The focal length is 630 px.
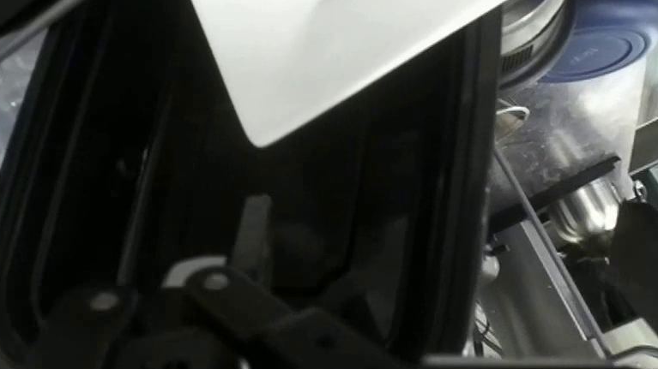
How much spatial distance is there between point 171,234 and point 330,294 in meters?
0.064

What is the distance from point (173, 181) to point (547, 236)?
1652 mm

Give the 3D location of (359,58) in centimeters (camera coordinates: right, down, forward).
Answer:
(0.8, -3.5, 17.2)

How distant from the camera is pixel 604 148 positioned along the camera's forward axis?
1453 mm

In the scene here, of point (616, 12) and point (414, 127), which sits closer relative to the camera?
point (414, 127)

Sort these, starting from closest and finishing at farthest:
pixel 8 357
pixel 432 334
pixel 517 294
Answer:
pixel 432 334
pixel 8 357
pixel 517 294

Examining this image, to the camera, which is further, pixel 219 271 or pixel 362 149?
pixel 362 149

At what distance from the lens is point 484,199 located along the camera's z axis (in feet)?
0.557

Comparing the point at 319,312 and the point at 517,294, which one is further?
the point at 517,294

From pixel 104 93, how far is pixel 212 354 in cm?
14.2

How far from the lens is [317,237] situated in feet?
0.720

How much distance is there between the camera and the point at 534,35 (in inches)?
10.18

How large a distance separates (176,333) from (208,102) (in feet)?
0.465

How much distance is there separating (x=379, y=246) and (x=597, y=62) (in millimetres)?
239

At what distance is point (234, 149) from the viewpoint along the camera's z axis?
235 mm

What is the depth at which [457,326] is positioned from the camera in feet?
0.524

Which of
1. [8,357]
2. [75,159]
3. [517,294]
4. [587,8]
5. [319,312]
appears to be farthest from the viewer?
[517,294]

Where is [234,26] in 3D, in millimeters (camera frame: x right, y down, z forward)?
(-28, -48, 187)

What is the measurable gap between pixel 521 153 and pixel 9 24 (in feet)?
3.732

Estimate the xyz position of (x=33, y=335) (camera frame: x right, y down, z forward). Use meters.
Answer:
(-0.091, 0.046, 0.197)

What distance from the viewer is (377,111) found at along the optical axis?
21.3cm

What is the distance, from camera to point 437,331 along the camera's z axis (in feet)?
0.529

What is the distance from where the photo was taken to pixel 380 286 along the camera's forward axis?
0.637 feet
